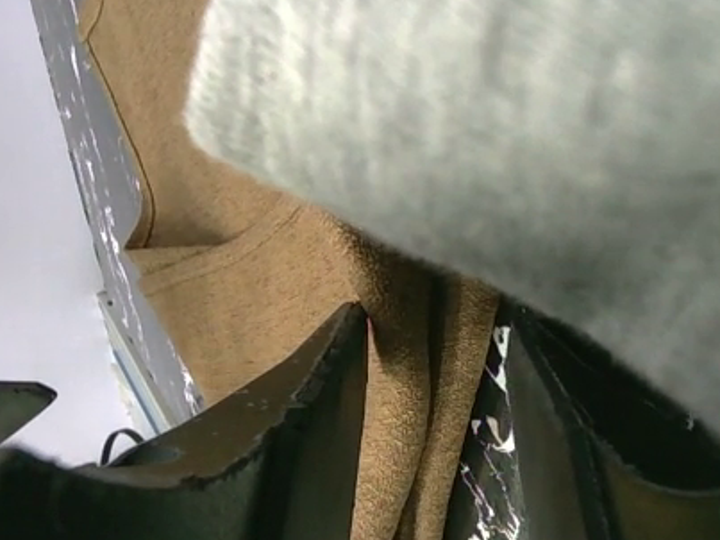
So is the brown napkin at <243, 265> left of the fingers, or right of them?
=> left
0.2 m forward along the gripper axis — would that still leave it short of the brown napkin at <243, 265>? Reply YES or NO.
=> NO
